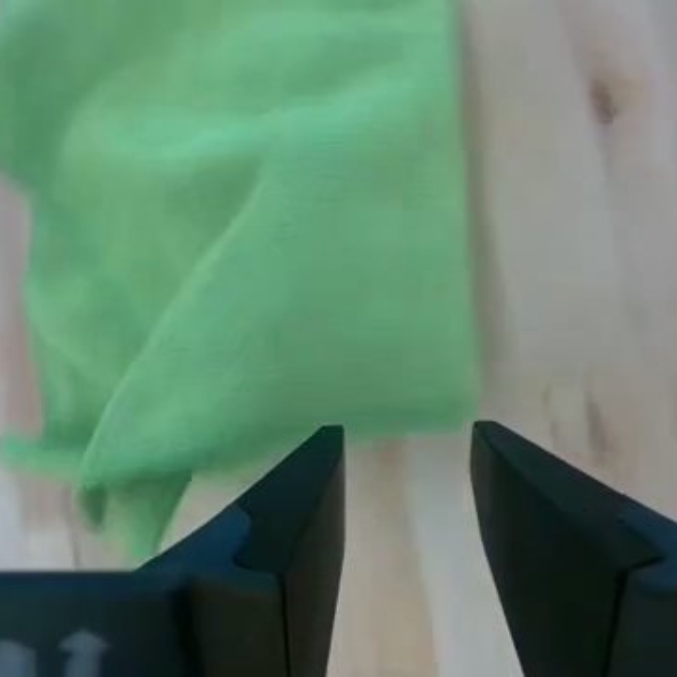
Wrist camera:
the green towel seen at column 222, row 138 offset from the fingertips along pointing direction = 2.9 inches.
lateral and vertical gripper move to the green towel seen at column 222, row 138 = Left by 1.7 inches, then up by 2.0 inches.
